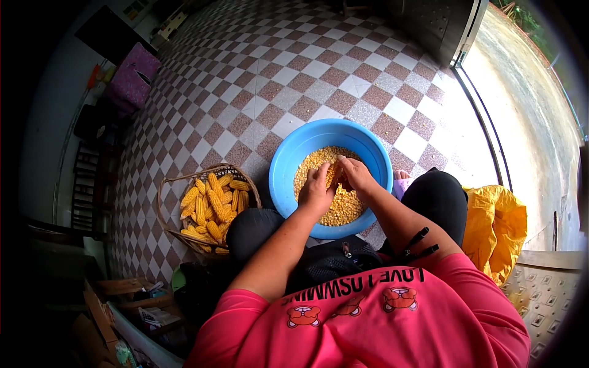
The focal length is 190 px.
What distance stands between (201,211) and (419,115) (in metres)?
1.192

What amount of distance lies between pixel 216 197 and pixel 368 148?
26.95 inches

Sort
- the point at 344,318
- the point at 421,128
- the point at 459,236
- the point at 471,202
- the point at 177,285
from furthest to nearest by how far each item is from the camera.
the point at 421,128 > the point at 177,285 > the point at 471,202 > the point at 459,236 > the point at 344,318

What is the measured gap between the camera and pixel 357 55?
0.912 meters

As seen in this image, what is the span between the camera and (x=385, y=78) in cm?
85.2

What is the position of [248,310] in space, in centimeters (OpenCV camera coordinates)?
(-8.2, 17.7, 22.3)

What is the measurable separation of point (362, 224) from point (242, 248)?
0.437m

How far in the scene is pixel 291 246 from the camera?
0.359 meters

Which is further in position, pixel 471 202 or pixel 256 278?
pixel 471 202

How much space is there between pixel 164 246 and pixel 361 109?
57.16 inches

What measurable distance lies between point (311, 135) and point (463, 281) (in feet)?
2.234

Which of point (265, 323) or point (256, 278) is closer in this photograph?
point (265, 323)

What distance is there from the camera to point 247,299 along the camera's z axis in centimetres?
24.9

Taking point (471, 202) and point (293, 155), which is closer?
point (471, 202)

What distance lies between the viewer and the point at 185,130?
1.123 meters

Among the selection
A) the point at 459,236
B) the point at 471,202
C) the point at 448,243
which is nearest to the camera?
the point at 448,243

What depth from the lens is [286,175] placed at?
2.593 feet

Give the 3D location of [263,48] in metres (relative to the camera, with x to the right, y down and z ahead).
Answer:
(-0.319, -1.068, 1.117)

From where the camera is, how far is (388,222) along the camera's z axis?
0.338m

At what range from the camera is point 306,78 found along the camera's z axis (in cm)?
97.0

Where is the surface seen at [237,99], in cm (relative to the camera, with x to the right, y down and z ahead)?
(-43.2, -57.1, 105.7)

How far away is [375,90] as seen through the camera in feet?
2.809

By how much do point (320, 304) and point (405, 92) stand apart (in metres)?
1.044
